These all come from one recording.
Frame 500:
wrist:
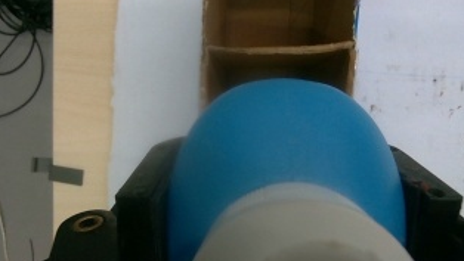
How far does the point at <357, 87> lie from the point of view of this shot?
around 0.362 m
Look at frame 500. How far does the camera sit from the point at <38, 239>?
around 1.137 m
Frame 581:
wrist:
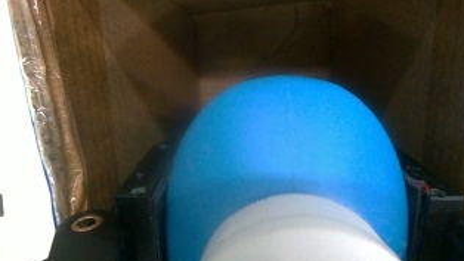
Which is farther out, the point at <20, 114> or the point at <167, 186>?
the point at <20, 114>
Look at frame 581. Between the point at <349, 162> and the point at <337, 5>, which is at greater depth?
the point at <337, 5>
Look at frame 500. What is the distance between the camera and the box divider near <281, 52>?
around 0.206 m
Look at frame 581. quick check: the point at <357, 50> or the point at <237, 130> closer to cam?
the point at <237, 130>
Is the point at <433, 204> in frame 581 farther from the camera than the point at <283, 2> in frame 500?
no
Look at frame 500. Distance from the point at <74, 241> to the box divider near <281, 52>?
around 0.172 m
